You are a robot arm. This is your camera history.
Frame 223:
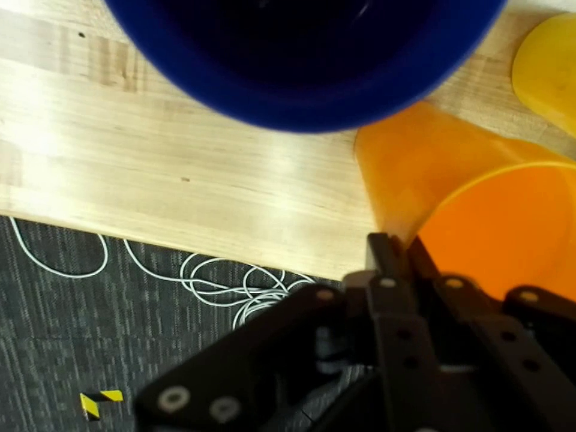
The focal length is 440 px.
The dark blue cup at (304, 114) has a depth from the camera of 108 mm.
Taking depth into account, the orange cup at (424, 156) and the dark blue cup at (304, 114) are 87 mm apart.
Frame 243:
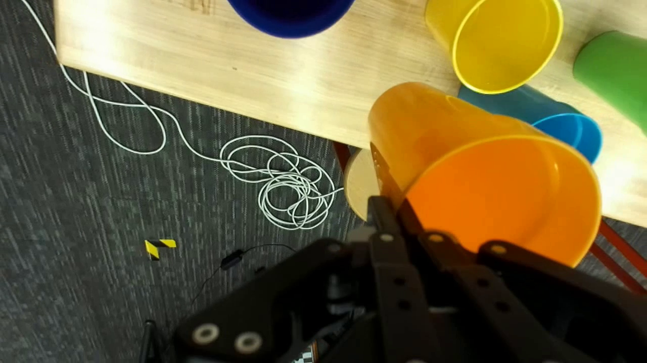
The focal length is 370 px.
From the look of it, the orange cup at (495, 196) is 205 mm from the camera.
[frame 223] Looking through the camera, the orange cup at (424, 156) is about 178 mm away.
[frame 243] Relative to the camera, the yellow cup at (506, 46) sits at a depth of 346 mm.
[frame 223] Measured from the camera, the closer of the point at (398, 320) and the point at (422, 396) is the point at (422, 396).
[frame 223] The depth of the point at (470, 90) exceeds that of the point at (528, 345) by 186 mm.
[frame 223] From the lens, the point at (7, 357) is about 1627 mm away.
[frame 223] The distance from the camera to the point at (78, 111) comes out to 275 mm.
